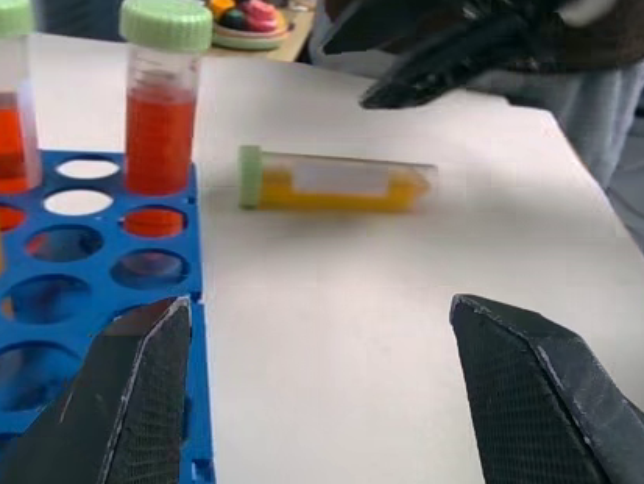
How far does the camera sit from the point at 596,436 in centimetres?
6.5

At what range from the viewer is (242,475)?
19.6cm

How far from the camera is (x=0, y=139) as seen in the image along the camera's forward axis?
0.778ft

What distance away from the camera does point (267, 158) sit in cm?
35.4

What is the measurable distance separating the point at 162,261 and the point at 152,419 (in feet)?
0.508

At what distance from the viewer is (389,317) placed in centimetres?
28.4

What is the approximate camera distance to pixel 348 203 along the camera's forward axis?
36.6cm

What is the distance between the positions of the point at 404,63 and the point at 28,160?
16.8cm

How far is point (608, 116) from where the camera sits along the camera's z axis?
2.527 ft

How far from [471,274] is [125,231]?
0.183 m

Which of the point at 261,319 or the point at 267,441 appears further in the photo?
the point at 261,319

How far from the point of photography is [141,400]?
0.071 meters

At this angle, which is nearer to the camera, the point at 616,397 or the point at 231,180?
the point at 616,397

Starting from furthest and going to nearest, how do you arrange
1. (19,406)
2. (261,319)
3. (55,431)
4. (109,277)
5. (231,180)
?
1. (231,180)
2. (261,319)
3. (109,277)
4. (19,406)
5. (55,431)

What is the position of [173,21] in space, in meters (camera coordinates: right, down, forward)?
(-0.055, -0.082, 0.228)

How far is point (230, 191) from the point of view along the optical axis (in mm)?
374

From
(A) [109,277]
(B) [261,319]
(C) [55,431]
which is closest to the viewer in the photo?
(C) [55,431]

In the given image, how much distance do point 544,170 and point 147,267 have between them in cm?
35.0

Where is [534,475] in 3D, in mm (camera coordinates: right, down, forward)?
(25, 28, 74)

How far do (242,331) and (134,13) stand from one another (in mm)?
133

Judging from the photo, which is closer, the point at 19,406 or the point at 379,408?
the point at 19,406

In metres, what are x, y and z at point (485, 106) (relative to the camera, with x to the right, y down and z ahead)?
(0.163, -0.136, 0.641)

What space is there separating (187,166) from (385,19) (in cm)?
14.2
